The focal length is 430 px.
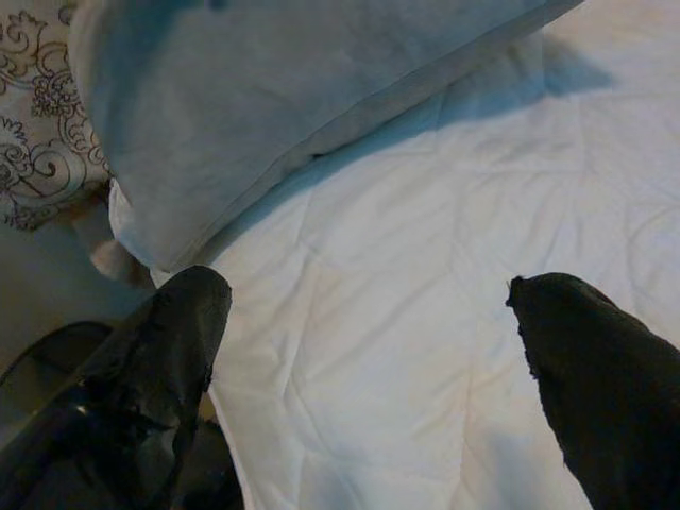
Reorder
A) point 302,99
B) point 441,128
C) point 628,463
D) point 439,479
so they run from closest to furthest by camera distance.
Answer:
point 628,463
point 439,479
point 302,99
point 441,128

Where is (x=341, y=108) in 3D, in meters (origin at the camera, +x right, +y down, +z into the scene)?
(0.001, -0.101, 0.305)

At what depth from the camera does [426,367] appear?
0.249 m

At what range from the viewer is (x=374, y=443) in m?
0.236

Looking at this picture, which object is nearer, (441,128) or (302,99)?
(302,99)

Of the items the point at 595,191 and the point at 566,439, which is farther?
the point at 595,191

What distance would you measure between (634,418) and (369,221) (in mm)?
255

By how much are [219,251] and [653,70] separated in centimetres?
38.5

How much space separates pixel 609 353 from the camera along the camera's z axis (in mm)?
71

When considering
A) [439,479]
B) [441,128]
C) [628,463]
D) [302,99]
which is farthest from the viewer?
[441,128]

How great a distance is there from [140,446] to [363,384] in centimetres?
20.3

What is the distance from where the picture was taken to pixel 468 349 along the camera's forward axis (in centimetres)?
25.0

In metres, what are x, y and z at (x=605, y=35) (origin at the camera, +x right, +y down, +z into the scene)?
(0.241, -0.196, 0.389)

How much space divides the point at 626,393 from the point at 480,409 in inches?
7.07

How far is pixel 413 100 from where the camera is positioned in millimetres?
336

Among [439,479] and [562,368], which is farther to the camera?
[439,479]

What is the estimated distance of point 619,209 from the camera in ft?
0.928

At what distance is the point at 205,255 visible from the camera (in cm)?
34.5

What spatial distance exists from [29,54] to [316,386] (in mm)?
369

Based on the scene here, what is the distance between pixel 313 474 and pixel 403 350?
0.087 meters

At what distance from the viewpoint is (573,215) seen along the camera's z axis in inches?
11.28

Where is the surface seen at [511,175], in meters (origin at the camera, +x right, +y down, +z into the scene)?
(0.126, -0.055, 0.315)

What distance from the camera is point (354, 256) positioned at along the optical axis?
11.81 inches
